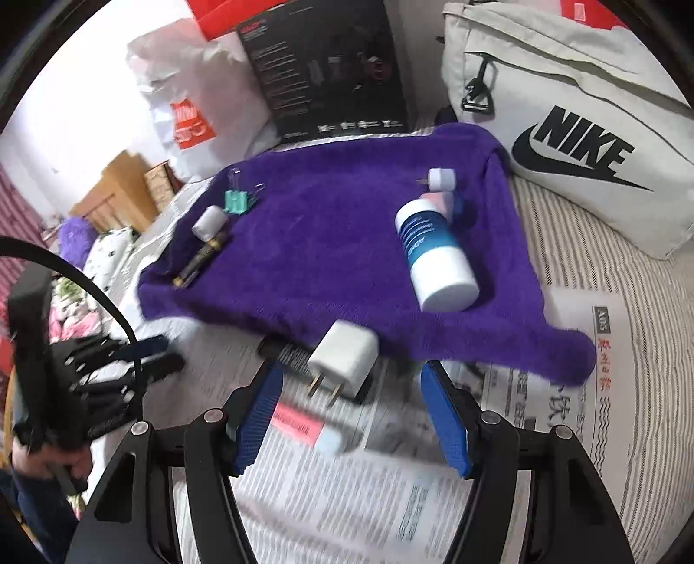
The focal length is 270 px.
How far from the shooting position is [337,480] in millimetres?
124

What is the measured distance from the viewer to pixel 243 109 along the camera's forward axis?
311mm

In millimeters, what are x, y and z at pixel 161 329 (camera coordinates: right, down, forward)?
(-200, 36, 225)

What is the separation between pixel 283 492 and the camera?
124mm

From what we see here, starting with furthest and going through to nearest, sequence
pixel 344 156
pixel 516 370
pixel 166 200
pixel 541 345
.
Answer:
pixel 166 200, pixel 344 156, pixel 516 370, pixel 541 345

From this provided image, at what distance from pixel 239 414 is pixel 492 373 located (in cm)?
13.5

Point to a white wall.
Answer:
(78,87)

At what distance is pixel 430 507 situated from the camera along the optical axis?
104 mm

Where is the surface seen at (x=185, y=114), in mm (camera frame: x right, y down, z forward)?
(-245, -263, 265)

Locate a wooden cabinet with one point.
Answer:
(126, 191)

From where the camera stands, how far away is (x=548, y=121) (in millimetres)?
148

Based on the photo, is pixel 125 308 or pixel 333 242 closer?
pixel 333 242

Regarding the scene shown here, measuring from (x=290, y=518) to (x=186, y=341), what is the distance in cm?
17.4

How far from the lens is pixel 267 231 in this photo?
25.2 cm

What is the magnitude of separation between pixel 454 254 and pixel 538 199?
154 mm

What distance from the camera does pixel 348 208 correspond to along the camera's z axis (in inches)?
9.48

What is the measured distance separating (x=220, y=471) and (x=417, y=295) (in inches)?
5.12

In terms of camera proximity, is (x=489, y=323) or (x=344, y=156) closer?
(x=489, y=323)

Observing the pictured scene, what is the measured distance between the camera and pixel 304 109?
325 mm
